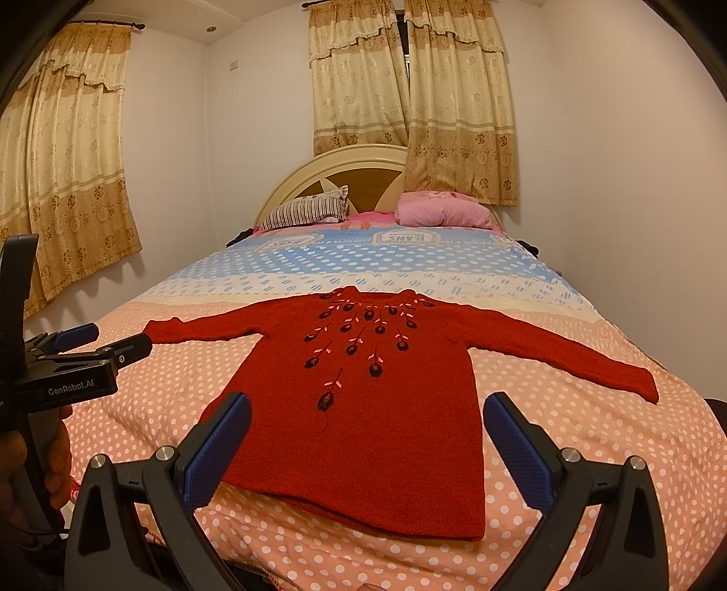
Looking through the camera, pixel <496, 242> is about 45 in away.
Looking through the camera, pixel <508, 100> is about 54 in away.
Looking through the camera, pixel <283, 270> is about 36 in away.
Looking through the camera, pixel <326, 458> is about 11 in away.
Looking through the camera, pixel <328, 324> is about 21 in away.
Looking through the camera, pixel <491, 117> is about 58 in away.
